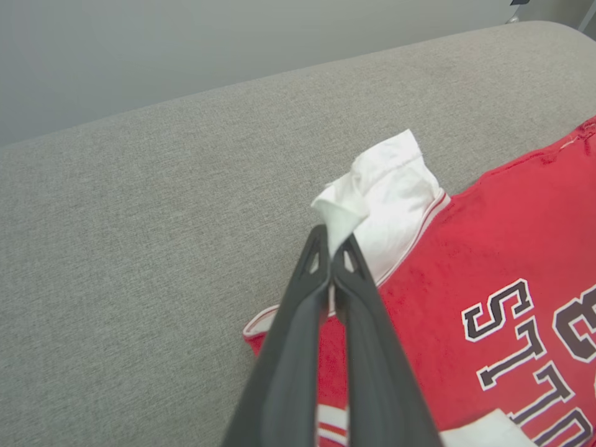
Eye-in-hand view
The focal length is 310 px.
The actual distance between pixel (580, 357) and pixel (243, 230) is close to 271 millimeters.
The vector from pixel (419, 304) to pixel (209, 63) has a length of 493 millimeters.
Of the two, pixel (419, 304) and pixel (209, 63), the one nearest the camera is pixel (419, 304).
